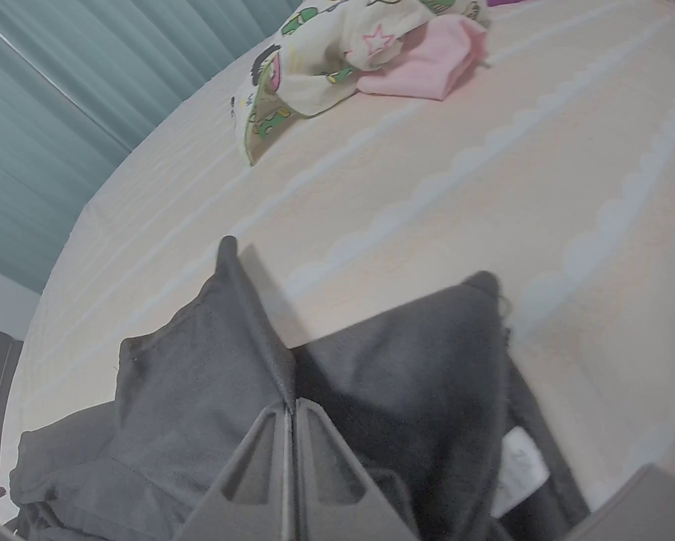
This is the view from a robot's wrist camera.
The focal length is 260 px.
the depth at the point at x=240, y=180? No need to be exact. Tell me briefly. Somewhere near 9in.
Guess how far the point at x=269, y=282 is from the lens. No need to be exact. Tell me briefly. The point at x=269, y=282 sits about 6in away.
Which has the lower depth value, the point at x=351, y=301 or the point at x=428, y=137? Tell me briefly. The point at x=351, y=301, it seems.
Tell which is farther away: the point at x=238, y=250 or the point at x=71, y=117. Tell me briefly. The point at x=71, y=117 is deeper.
